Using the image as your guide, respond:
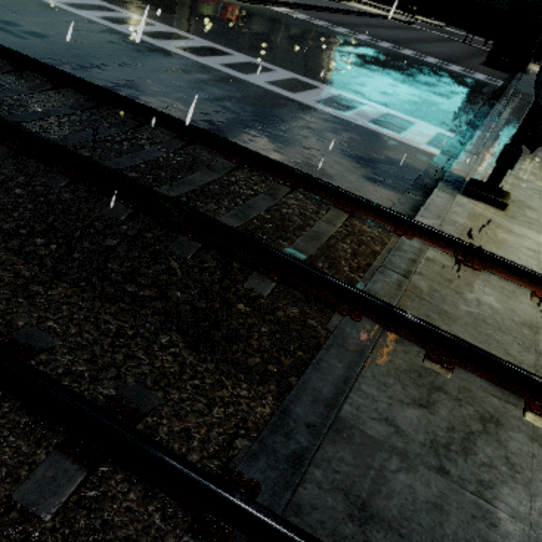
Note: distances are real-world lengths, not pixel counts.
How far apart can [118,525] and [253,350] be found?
64.7 inches

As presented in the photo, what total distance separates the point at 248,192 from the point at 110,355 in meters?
3.25

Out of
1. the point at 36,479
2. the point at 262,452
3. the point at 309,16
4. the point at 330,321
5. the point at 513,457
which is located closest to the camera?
the point at 36,479

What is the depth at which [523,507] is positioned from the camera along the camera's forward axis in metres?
2.86

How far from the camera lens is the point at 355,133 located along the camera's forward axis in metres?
10.3

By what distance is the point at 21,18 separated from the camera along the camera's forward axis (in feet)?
36.5

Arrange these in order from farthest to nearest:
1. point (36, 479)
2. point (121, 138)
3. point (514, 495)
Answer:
point (121, 138) > point (514, 495) > point (36, 479)

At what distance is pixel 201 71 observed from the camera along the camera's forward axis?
11.4 meters

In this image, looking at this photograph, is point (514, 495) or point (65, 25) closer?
point (514, 495)

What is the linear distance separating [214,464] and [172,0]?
22.4m

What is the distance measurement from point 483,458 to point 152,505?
85.2 inches

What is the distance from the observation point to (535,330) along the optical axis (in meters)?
4.75

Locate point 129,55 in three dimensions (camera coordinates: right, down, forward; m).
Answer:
(-3.23, -4.80, 10.87)

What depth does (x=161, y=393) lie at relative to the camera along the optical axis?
2.91m

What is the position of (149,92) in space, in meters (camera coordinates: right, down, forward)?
(-2.28, -3.27, 8.93)

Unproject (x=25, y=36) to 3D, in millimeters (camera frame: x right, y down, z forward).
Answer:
(-5124, -4831, 9926)

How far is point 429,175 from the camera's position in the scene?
352 inches

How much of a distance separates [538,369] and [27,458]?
4.02 meters

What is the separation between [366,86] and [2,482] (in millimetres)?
15599

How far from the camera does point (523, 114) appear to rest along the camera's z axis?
17.3 m

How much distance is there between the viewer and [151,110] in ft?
22.1

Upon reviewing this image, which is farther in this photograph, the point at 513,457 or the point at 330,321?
the point at 330,321

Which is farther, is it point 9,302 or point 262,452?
point 9,302
